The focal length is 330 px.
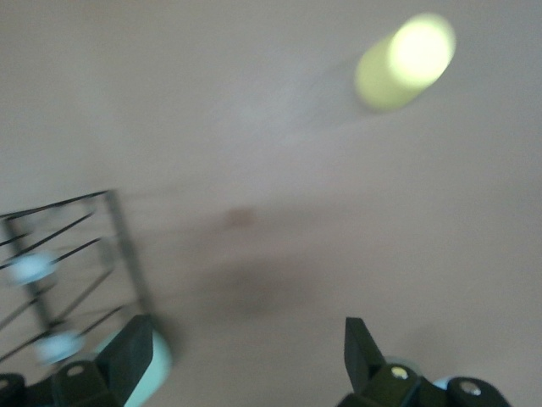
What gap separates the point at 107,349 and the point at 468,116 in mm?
421

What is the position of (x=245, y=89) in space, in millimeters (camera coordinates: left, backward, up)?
(32, -375, 132)

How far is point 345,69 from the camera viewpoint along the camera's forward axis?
37.4 centimetres

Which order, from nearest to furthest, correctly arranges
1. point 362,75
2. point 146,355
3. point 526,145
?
point 146,355 → point 362,75 → point 526,145

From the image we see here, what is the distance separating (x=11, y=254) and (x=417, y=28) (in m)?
0.509

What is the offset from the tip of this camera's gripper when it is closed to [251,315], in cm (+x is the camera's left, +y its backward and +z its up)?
(1.7, -24.6, -7.8)

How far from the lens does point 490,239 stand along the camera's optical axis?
15.72 inches

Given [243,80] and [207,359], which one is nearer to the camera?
[243,80]

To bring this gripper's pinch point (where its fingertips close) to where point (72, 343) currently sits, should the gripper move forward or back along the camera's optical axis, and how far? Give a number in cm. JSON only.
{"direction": "forward", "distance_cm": 10.4}

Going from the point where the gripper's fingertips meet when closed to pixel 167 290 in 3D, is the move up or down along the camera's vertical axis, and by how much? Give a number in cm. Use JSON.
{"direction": "down", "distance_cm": 4.6}

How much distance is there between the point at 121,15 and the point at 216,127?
0.161m

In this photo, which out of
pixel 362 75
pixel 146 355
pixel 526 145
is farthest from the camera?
pixel 526 145

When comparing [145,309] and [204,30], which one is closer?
[204,30]

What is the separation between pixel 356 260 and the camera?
15.81 inches

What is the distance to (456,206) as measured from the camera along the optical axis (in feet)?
1.293

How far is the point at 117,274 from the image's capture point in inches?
15.80

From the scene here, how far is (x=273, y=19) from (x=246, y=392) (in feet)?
1.494

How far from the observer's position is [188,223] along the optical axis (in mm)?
394

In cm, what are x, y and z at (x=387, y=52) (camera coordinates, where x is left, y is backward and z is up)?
(-10.5, -29.8, 14.0)

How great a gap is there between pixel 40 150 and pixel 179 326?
26.8 centimetres

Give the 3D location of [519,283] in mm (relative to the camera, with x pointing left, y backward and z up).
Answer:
(-309, -407, -99)

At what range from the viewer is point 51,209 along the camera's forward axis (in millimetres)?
390

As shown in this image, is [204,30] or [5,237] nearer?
[204,30]

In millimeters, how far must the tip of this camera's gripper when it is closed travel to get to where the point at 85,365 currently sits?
76

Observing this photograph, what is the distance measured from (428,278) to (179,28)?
0.418 metres

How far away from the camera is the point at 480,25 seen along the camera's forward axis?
1.210 ft

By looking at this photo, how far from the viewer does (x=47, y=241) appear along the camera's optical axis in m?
0.395
